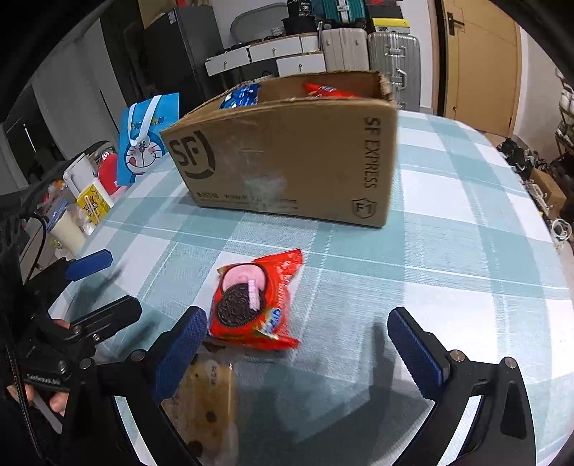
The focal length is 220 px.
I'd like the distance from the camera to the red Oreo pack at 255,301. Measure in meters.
0.133 meters
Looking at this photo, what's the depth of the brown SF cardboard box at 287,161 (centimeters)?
16.3 centimeters
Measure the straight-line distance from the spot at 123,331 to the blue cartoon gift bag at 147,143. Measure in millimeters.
593 millimeters
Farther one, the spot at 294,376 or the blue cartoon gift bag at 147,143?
the blue cartoon gift bag at 147,143
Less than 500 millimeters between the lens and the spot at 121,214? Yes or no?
yes
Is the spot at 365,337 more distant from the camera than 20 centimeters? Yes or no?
no
